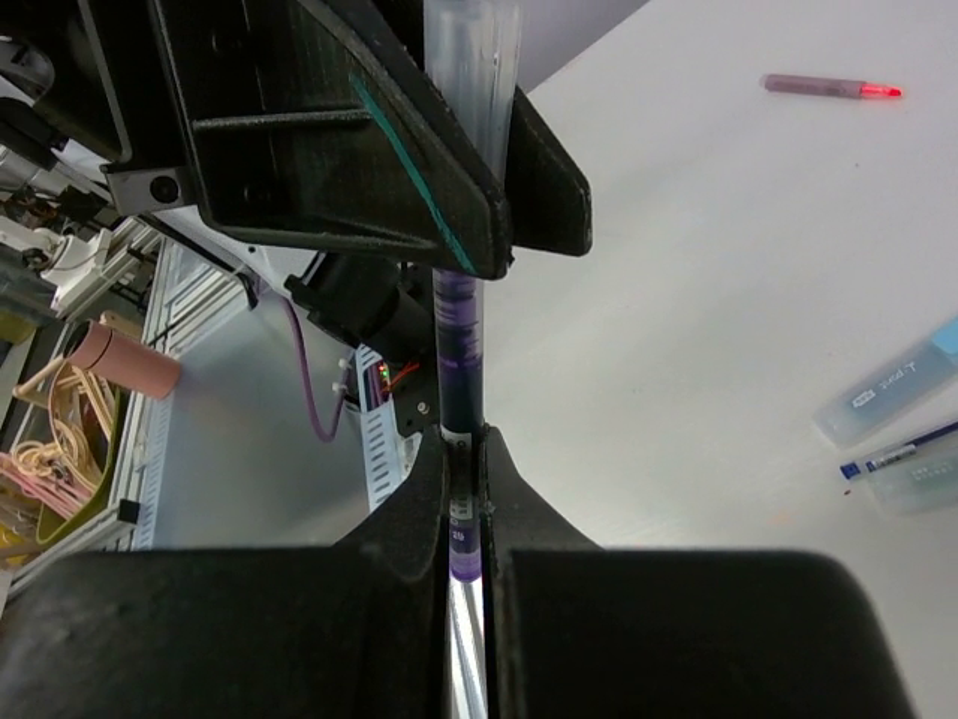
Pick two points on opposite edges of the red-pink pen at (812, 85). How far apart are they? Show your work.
Physical size: about 10.2 cm
Endpoints: (762, 81), (901, 94)
Apparent size = sqrt((901 - 762)^2 + (94 - 81)^2) = 140 px
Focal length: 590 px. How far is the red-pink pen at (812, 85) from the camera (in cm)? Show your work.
Depth = focal length * physical size / apparent size = 590 * 10.2 / 140 = 43.0 cm
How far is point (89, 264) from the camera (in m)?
1.22
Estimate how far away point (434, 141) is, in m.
0.09
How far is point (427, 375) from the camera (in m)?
0.54
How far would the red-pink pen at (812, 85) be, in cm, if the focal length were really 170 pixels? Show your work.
Depth = focal length * physical size / apparent size = 170 * 10.2 / 140 = 12.4 cm
